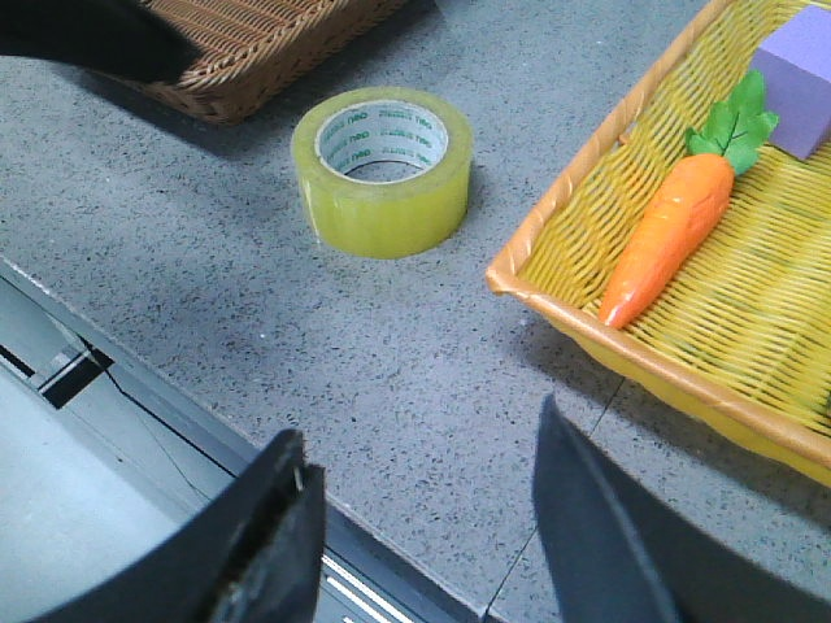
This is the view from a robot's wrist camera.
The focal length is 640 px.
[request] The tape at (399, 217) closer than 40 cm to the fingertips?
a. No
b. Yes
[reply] b.
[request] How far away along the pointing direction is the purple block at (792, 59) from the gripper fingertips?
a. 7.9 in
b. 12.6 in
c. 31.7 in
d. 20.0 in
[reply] b.
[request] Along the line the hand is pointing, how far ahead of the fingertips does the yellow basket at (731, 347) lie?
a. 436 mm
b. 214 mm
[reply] b.
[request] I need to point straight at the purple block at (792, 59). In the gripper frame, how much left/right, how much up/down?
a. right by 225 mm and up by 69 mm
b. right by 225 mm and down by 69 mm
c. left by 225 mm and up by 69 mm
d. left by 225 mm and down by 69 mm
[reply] a.
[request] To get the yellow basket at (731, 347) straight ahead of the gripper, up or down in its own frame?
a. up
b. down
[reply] b.
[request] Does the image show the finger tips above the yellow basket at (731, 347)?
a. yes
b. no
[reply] b.
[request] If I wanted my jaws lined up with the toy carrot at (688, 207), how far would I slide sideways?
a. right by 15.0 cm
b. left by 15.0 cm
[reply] a.
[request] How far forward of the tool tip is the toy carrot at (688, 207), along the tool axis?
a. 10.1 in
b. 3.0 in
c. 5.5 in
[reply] a.
